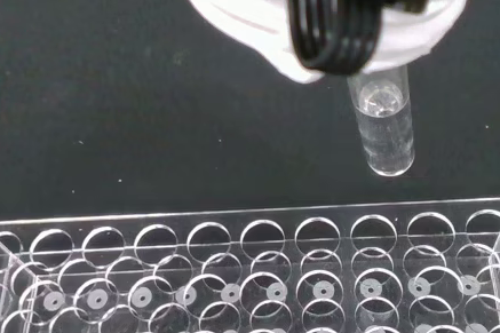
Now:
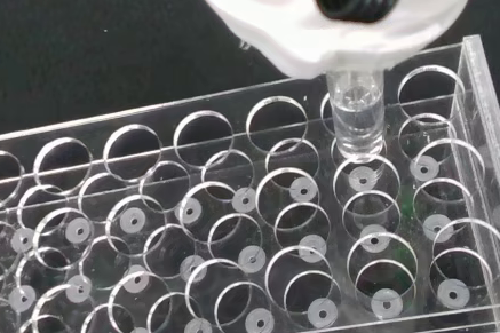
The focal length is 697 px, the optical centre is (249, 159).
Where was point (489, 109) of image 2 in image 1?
out of view
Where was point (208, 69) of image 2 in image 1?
[300, 182]
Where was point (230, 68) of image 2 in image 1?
[317, 184]
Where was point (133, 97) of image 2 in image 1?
[237, 196]
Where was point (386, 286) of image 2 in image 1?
out of view
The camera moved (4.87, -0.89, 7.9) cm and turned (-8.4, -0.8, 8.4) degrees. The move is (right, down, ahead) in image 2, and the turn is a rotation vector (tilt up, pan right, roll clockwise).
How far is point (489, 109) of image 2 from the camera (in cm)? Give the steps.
Match in image 1: out of view, so can't triangulate
Depth by eye ≈ 20.2 cm
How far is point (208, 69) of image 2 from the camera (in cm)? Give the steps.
Match in image 1: (300, 182)
Lens distortion: small
Corrected for the turn = (300, 182) rotated by (8.4, 0.8, -8.4) degrees = (305, 71)
Shift in x = 305 − 208 = 97 px
Pixels from centre = 305 − 249 = 56 px
Depth = (focal length × move right − pixels from centre × move ahead) / shift = (697 × 4.87 − 56 × 7.9) / 97 = (3394.39 − 442.4) / 97 = 2951.99 / 97 = 30.4 cm
